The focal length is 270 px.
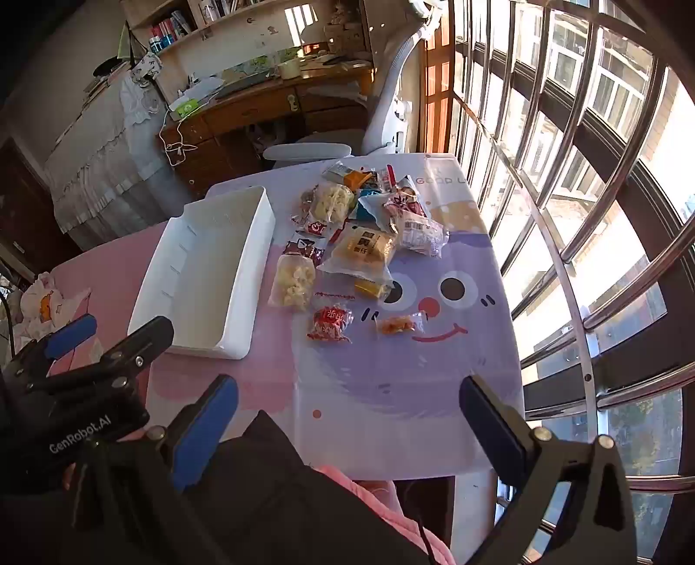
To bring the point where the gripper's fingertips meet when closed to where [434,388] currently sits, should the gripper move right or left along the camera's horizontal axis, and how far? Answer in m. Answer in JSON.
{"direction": "right", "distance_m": 0.117}

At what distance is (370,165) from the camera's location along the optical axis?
56.1 cm

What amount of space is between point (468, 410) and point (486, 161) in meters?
0.70

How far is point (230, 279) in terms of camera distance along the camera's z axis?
1.551ft

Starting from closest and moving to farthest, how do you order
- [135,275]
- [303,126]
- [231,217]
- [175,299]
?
1. [175,299]
2. [231,217]
3. [135,275]
4. [303,126]

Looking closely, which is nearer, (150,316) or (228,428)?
(228,428)

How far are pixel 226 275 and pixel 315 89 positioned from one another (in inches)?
36.66

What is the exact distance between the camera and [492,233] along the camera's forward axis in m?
0.62

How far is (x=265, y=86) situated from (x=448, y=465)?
1406 mm

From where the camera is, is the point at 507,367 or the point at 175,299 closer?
the point at 507,367

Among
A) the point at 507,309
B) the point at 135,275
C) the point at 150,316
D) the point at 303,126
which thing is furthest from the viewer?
the point at 303,126

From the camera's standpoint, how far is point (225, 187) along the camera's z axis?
0.62 metres

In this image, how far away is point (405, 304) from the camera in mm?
398

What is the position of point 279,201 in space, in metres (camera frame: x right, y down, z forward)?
(-0.152, -0.216, 0.548)

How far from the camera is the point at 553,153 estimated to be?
29.6cm

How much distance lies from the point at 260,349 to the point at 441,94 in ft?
3.09

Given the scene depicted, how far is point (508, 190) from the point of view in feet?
1.59

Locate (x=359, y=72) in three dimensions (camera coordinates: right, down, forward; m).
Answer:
(0.046, -0.945, 0.806)

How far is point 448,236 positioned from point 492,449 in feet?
1.38

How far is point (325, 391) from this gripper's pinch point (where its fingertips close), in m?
0.25

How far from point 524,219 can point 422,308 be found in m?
0.31

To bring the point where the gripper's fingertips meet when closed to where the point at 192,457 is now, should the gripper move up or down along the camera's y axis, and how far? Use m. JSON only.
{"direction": "down", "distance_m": 0.018}

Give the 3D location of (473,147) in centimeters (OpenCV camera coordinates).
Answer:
(36.4, -44.2, 61.8)

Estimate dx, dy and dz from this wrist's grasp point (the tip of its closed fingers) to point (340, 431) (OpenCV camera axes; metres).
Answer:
(-0.012, 0.144, 0.202)

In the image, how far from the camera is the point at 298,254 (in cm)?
43.1

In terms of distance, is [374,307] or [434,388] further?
[374,307]

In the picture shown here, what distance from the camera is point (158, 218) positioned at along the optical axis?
1.40 meters
